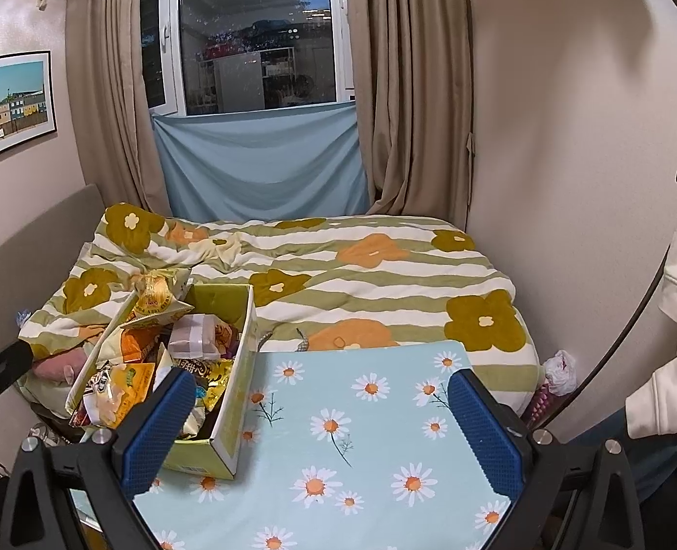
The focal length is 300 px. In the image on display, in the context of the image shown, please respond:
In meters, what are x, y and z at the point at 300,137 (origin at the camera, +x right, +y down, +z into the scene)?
(-0.197, -0.760, 1.522)

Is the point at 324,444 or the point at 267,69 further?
the point at 267,69

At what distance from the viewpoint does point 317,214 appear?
1.779 m

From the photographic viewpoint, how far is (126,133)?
3.771ft

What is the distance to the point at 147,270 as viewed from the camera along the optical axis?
1.129 metres

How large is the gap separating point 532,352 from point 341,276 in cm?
68.1

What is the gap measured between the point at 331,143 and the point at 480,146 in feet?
2.625

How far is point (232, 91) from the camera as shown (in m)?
1.363

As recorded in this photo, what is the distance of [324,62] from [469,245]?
121.2 cm

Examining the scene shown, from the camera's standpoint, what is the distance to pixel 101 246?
1070 millimetres

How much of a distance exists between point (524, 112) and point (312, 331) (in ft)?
3.794

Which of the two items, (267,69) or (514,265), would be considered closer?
(514,265)

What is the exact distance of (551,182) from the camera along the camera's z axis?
2.756 feet

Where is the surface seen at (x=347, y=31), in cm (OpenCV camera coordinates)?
(7.1, -128.5, 119.7)

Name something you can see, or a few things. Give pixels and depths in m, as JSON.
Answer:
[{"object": "bare cloth", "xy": [358, 441], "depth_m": 0.391}, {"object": "box", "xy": [232, 421], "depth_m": 0.339}]

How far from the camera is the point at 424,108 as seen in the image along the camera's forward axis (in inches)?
50.44

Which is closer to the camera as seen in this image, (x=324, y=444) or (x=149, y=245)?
(x=324, y=444)

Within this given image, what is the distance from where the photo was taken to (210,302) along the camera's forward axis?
1.737 ft
